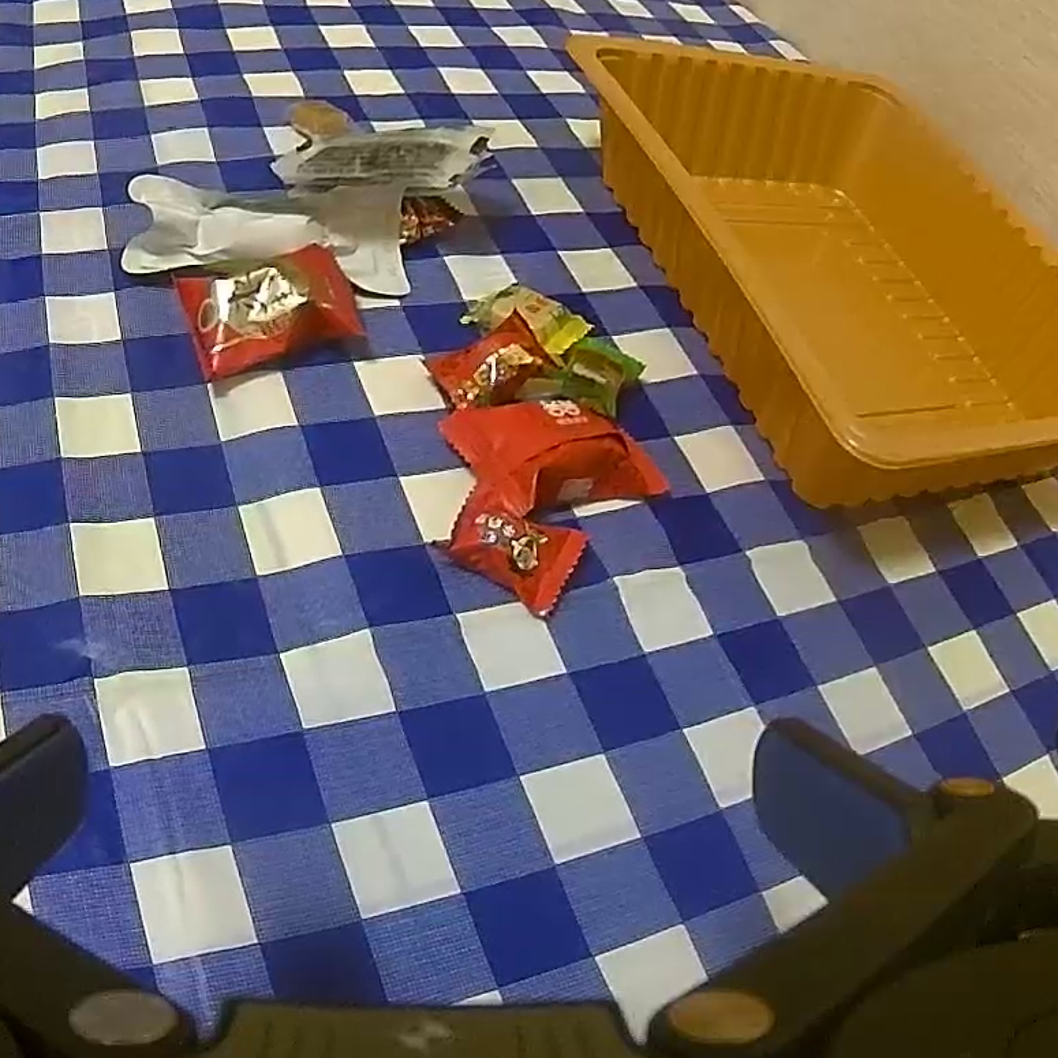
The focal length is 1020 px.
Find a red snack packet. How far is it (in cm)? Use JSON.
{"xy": [255, 314], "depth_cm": 36.2}
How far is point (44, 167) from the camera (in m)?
0.433
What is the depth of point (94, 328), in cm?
37.2
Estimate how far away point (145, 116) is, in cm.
47.1
